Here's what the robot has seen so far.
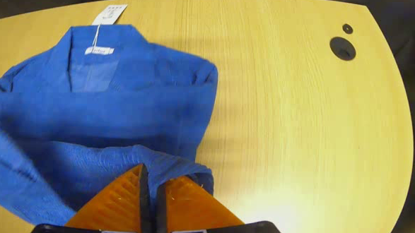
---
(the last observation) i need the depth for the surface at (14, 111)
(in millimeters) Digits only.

280

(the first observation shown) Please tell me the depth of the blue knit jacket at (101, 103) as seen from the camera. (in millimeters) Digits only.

303

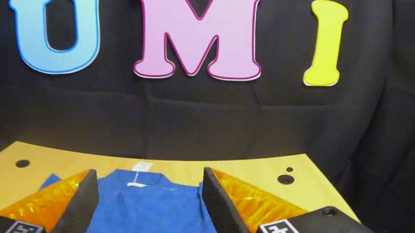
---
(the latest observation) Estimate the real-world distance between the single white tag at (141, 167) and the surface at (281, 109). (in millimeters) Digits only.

490

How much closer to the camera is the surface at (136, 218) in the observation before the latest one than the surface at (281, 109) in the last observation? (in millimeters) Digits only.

618

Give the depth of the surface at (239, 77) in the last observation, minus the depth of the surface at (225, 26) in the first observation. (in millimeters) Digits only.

261

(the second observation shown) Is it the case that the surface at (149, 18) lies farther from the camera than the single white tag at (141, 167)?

no

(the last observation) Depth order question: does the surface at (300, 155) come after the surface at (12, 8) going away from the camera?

yes

